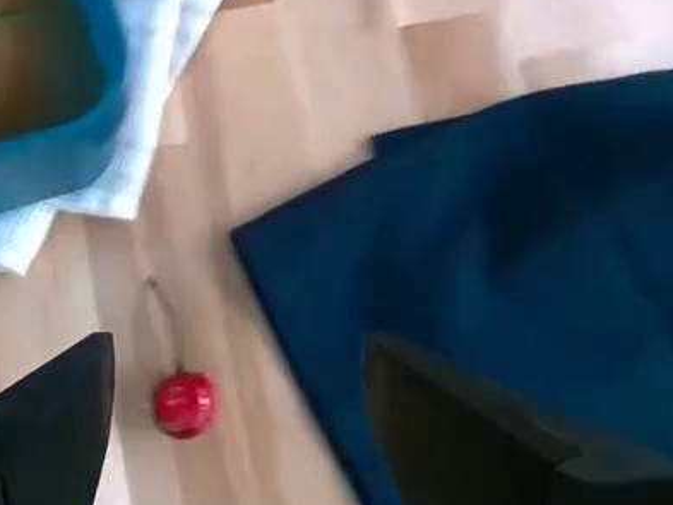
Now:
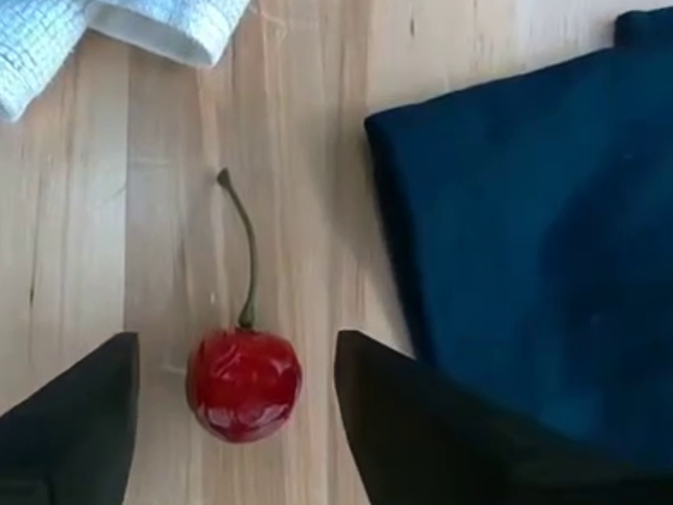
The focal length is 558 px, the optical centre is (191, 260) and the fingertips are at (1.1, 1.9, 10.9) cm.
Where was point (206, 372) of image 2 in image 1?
[161, 402]
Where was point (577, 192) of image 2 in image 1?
[360, 254]
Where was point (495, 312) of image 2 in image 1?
[331, 337]
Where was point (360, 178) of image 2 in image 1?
[235, 268]
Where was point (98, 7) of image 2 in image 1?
[58, 208]
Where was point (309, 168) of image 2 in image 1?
[203, 267]
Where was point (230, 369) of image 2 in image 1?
[175, 398]
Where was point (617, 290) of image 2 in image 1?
[396, 309]
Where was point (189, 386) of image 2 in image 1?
[152, 412]
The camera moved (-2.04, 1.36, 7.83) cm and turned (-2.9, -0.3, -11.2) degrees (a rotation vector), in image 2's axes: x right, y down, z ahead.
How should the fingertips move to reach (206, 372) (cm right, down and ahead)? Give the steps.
In image 1: (161, 402)
Lens distortion: small
With the camera's turn undone = (161, 402) rotated by (2.9, 0.3, 11.2) degrees = (140, 364)
Parallax in x = 140 - 206 = -66 px
Pixels from centre = 140 - 191 = -51 px
Depth = (focal length * move right - pixels from centre * move ahead) / parallax = (558 * (-2.04) - (-51) * 7.83) / (-66) = (-1138.32 - (-399.33)) / (-66) = -738.99 / (-66) = 11.2 cm
Right of the camera = (x - centre x) * depth / focal length = (206 - 191) * 11.2 / 558 = 0.3 cm
Down from the camera = (y - centre y) * depth / focal length = (372 - 260) * 11.2 / 558 = 2.2 cm
Offset = (right, down, depth) - fingertips = (0.3, 2.2, 11.2) - (1.1, 1.9, 10.9) = (-0.8, 0.3, 0.3) cm
Is that point where the fingertips would close? yes
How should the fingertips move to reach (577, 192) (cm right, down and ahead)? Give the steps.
In image 1: (360, 254)
Lens distortion: small
With the camera's turn undone = (360, 254) rotated by (2.9, 0.3, 11.2) degrees = (364, 259)
Parallax in x = 364 - 577 = -213 px
Pixels from centre = 364 - 191 = 173 px
Depth = (focal length * move right - pixels from centre * move ahead) / parallax = (558 * (-2.04) - 173 * 7.83) / (-213) = (-1138.32 - 1354.59) / (-213) = -2492.91 / (-213) = 11.7 cm
Right of the camera = (x - centre x) * depth / focal length = (577 - 191) * 11.7 / 558 = 8.1 cm
Down from the camera = (y - centre y) * depth / focal length = (192 - 260) * 11.7 / 558 = -1.4 cm
Offset = (right, down, depth) - fingertips = (8.1, -1.4, 11.7) - (1.1, 1.9, 10.9) = (7.0, -3.3, 0.8) cm
Is that point where the fingertips would close? no
